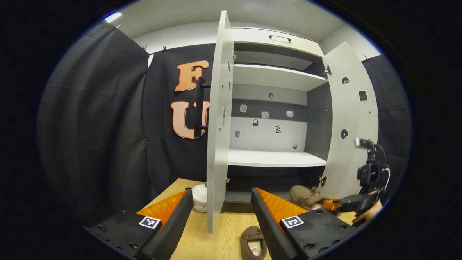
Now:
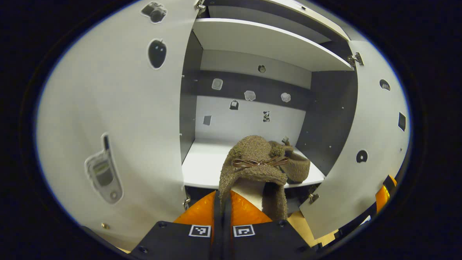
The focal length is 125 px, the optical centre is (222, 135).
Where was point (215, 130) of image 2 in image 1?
[243, 140]
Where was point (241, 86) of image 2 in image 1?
[259, 108]
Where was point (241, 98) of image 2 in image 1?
[259, 117]
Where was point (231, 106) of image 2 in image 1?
[253, 123]
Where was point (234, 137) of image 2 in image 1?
[257, 146]
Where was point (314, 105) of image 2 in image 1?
[310, 116]
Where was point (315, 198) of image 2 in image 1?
[324, 180]
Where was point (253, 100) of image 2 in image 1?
[268, 118]
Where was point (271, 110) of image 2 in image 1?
[281, 124]
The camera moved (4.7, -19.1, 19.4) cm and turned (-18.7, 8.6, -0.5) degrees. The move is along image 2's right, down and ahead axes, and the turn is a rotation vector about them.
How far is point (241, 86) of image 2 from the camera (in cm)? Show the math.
In image 1: (259, 108)
Lens distortion: too large to triangulate
Depth: about 48.9 cm
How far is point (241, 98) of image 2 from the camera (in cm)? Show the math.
In image 1: (259, 117)
Lens distortion: too large to triangulate
Depth: about 51.2 cm
